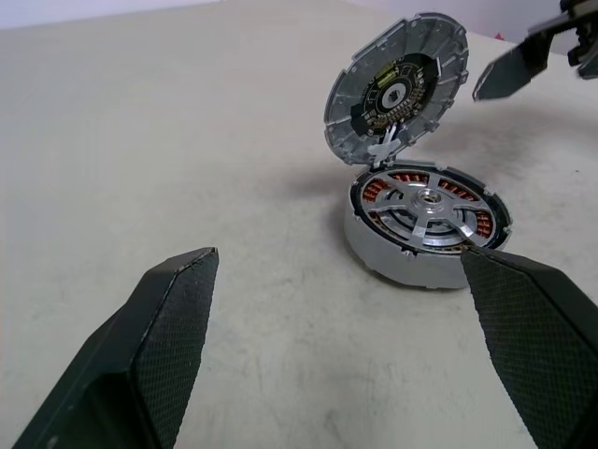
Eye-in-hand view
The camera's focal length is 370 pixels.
> Order the point at <112, 198> and the point at <491, 218> by distance to the camera: which is closest?
point at <491, 218>
> Is the point at <220, 174> nearer the camera than the housing at <373, 245> is?
No.
> is the point at <399, 139> behind the point at <516, 152> depth-wise
No.
> If I'm looking through this camera, how far away is the point at <475, 224>, in centimetres?
17.4
> Check whether the distance from the camera to the point at <375, 249> is below 30 centimeters.
Yes.
> Give an estimate of the distance between the point at <399, 139> and the housing at <373, 245>. Give it in centimetres.
6.0
